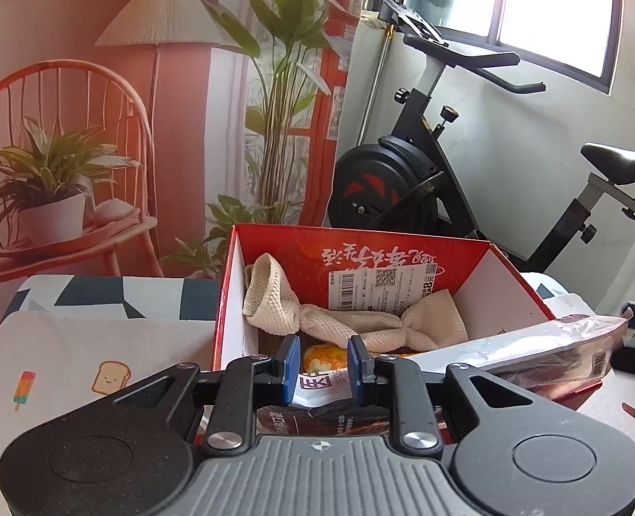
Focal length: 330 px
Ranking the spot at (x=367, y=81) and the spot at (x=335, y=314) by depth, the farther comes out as the spot at (x=367, y=81).
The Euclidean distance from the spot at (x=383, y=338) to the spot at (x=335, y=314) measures 6.1 centimeters.
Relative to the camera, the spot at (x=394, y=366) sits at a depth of 9.9 centimeters.
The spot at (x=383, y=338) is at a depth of 35.1 centimeters.
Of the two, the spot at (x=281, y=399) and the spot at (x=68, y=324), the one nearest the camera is the spot at (x=281, y=399).
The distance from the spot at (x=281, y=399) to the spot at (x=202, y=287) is 37.5 centimeters.
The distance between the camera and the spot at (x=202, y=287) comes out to 44.4 centimeters.
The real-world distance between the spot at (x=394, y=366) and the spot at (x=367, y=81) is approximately 142.1 centimeters.
